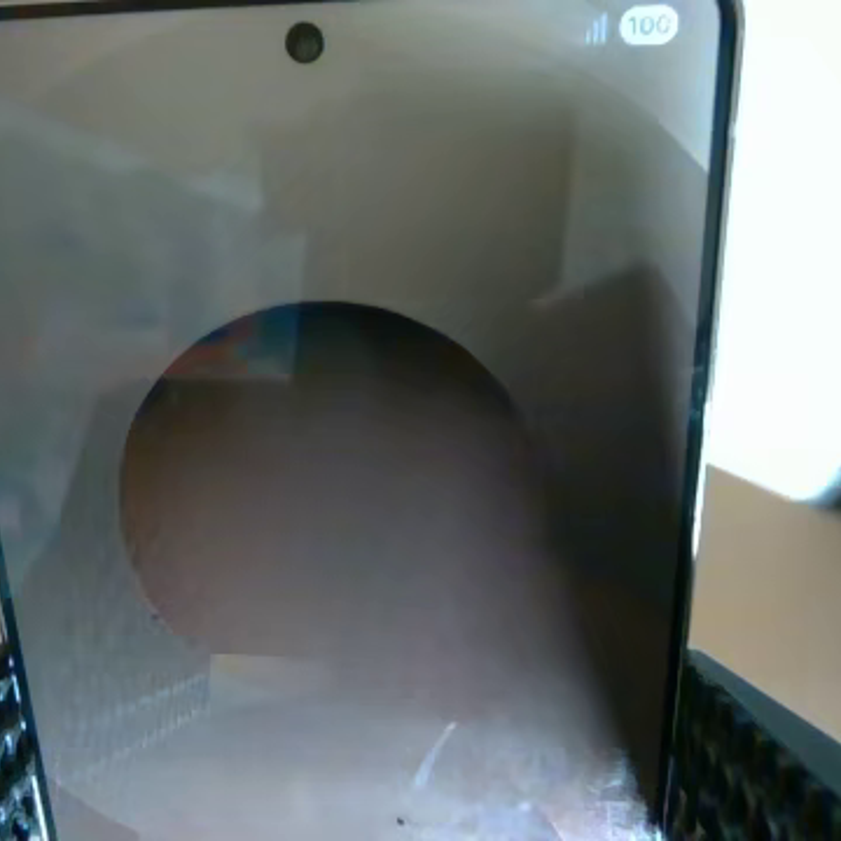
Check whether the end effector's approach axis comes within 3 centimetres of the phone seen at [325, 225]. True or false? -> False
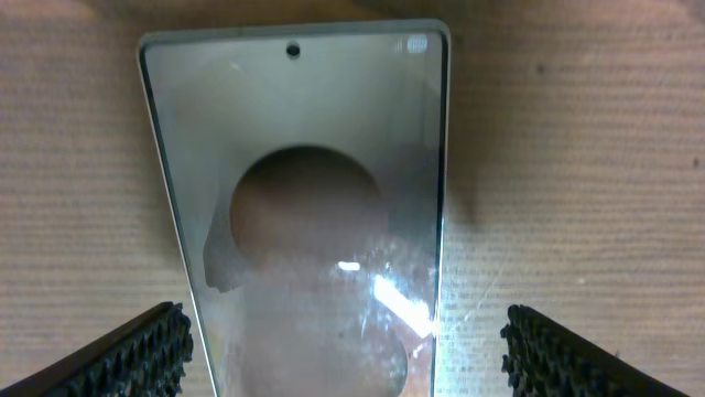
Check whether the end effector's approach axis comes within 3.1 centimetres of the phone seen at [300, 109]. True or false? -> False
